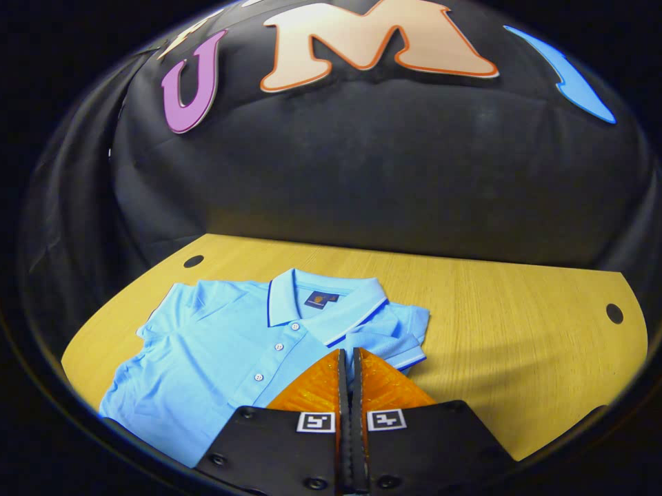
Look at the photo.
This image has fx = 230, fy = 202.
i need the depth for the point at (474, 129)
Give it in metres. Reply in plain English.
The camera sees the point at (474, 129) at a depth of 0.202 metres.
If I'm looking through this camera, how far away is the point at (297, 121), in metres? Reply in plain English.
From the viewpoint of this photo, the point at (297, 121) is 0.286 metres away.
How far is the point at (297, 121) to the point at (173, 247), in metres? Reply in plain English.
The actual distance between the point at (297, 121) and the point at (173, 247) is close to 0.587 metres.
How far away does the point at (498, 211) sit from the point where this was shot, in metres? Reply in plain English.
The depth at the point at (498, 211) is 0.252 metres.
